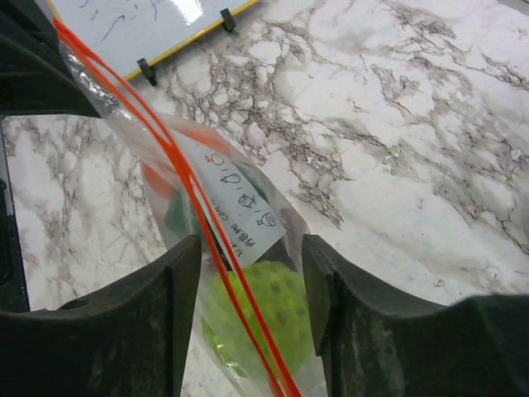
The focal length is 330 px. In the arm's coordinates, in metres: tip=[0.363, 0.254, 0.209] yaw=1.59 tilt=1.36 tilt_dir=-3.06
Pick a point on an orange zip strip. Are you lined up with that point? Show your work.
Orange zip strip: at (81, 51)
Going straight down, the gripper lands at: (312, 305)
Error right in the picture ≈ -0.077 m
Error up in the picture ≈ 0.094 m
Picture right, in the arm's axes = (cos(yaw), sin(yaw)) = (cos(1.59), sin(1.59)) = (-0.019, 1.000)
Picture up, in the arm's axes = (-sin(yaw), cos(yaw)) = (-1.000, -0.019)
Move = error right * picture right + error up * picture up = -0.077 * (-0.019, 1.000) + 0.094 * (-1.000, -0.019) = (-0.093, -0.079) m
New position = tip + move = (0.363, 0.254) + (-0.093, -0.079) = (0.270, 0.175) m
Length of the move = sqrt((-0.093)^2 + (-0.079)^2) = 0.122 m
Lined up (within 0.02 m)? 0.122 >= 0.02, so no
